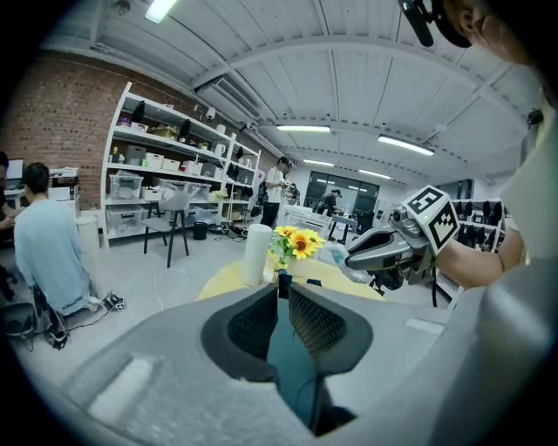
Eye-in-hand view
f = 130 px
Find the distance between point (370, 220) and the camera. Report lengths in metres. 3.748 metres
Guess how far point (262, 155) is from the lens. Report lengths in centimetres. 448.4 centimetres
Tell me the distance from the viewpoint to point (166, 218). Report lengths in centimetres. 156.4 centimetres
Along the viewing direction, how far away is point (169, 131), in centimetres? 130.9 centimetres
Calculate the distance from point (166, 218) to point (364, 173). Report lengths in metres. 6.076 metres
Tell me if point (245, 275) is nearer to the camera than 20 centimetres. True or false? false
